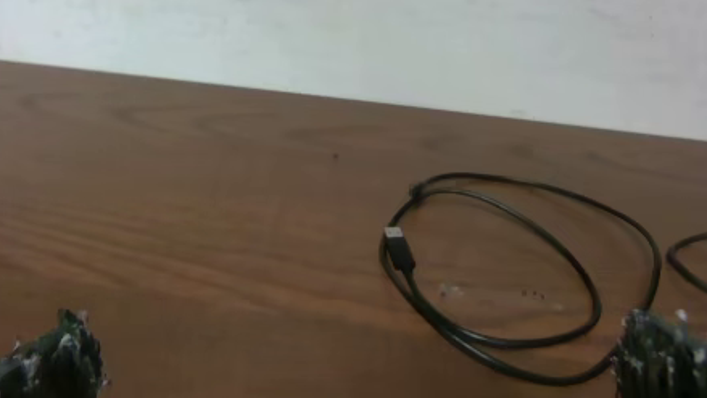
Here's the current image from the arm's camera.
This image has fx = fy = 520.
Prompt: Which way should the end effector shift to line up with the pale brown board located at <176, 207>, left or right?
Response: Left

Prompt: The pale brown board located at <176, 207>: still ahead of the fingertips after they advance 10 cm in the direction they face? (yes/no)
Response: Yes

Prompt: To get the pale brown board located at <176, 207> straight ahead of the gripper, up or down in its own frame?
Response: Down

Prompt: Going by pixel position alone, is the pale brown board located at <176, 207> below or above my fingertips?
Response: Above

